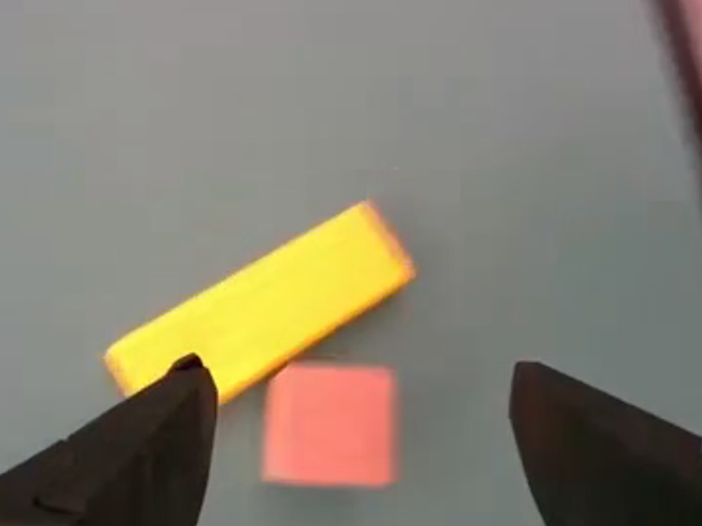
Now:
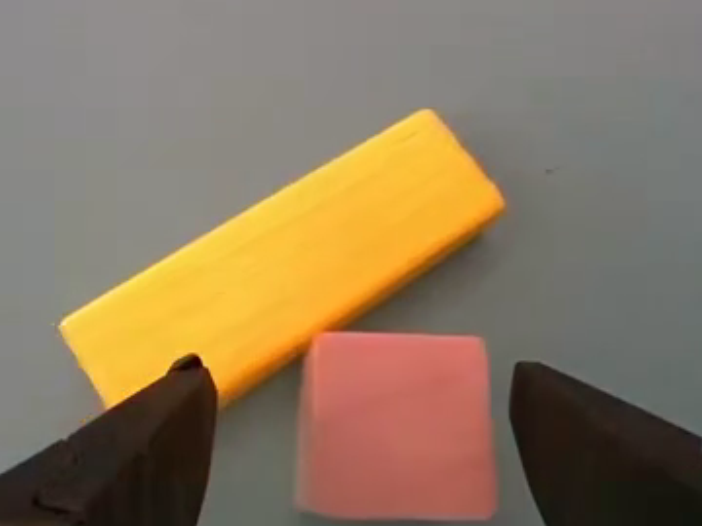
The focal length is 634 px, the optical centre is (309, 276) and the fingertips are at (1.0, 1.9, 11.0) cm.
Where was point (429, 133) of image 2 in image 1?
[366, 219]
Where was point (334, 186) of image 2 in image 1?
[300, 256]
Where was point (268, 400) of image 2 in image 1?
[244, 406]
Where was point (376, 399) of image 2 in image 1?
[324, 410]
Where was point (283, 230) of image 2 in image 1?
[264, 288]
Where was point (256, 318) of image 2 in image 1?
[244, 349]
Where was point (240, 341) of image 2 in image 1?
[233, 365]
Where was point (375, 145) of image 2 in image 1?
[329, 226]
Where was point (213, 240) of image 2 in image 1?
[216, 292]
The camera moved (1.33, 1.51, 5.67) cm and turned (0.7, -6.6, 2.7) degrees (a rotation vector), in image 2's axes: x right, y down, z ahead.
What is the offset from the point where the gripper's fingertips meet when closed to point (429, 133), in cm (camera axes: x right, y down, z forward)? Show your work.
In image 1: (366, 219)
Lens distortion: small
With the camera's turn undone = (366, 219) rotated by (-0.7, 6.6, -2.7) degrees = (438, 222)
Disparity in y = 222 − 133 = 89 px
Pixels from centre = 222 − 276 = -54 px
Depth = (focal length × move down − pixels from centre × move ahead) / disparity = (634 × 1.51 − (-54) × 5.67) / 89 = (957.34 − (-306.18)) / 89 = 1263.52 / 89 = 14.2 cm
Right of the camera = (x − centre x) × depth / focal length = (429 − 309) × 14.2 / 634 = 2.7 cm
Down from the camera = (y − centre y) × depth / focal length = (133 − 276) × 14.2 / 634 = -3.2 cm
Offset = (right, down, depth) − fingertips = (2.7, -3.2, 14.2) − (1.0, 1.9, 11.0) = (1.7, -5.1, 3.2) cm
Is that point where the fingertips would close? no
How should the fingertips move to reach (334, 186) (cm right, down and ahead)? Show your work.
In image 1: (300, 256)
Lens distortion: small
With the camera's turn undone = (300, 256) rotated by (-0.7, 6.6, -2.7) degrees = (372, 262)
Disparity in y = 262 − 186 = 76 px
Pixels from centre = 262 − 276 = -14 px
Depth = (focal length × move down − pixels from centre × move ahead) / disparity = (634 × 1.51 − (-14) × 5.67) / 76 = (957.34 − (-79.38)) / 76 = 1036.72 / 76 = 13.6 cm
Right of the camera = (x − centre x) × depth / focal length = (334 − 309) × 13.6 / 634 = 0.5 cm
Down from the camera = (y − centre y) × depth / focal length = (186 − 276) × 13.6 / 634 = -1.9 cm
Offset = (right, down, depth) − fingertips = (0.5, -1.9, 13.6) − (1.0, 1.9, 11.0) = (-0.5, -3.8, 2.6) cm
Is that point where the fingertips would close? no
